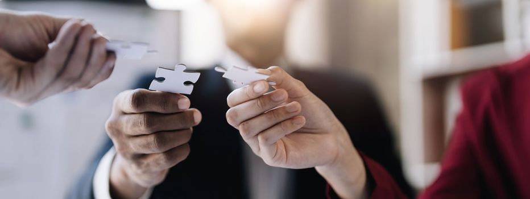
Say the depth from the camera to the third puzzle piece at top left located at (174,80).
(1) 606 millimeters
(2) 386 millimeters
1
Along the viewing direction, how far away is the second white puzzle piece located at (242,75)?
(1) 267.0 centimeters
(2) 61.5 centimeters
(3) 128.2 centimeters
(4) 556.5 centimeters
2
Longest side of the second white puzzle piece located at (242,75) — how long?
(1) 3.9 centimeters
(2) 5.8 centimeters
2
